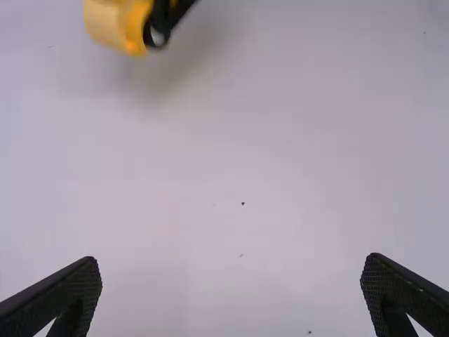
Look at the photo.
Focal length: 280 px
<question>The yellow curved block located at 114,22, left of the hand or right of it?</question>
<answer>left</answer>
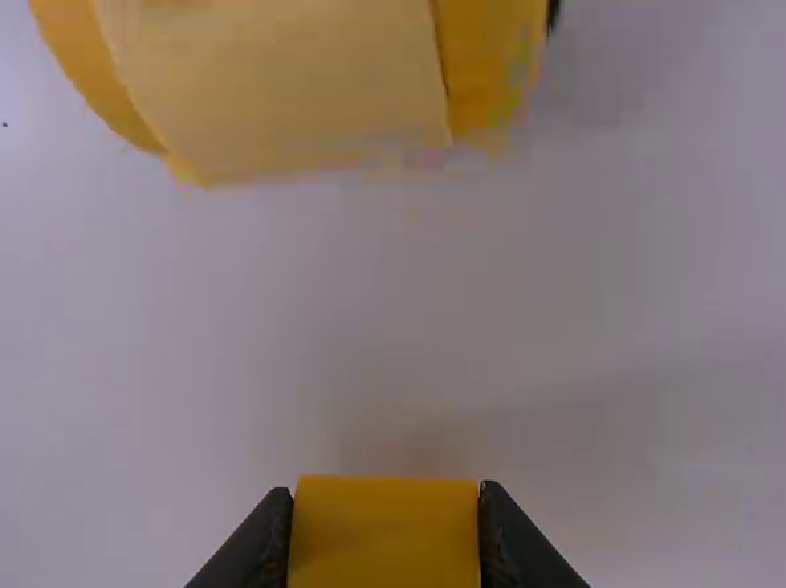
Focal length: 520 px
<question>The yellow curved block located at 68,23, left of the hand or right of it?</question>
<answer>left</answer>
